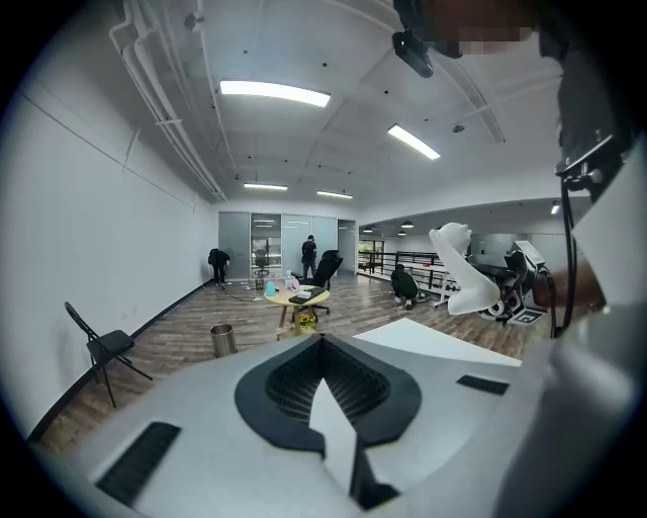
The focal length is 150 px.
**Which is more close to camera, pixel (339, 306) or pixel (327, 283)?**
pixel (327, 283)

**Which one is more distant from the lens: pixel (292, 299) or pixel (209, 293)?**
pixel (209, 293)

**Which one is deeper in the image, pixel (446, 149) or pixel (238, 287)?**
pixel (238, 287)

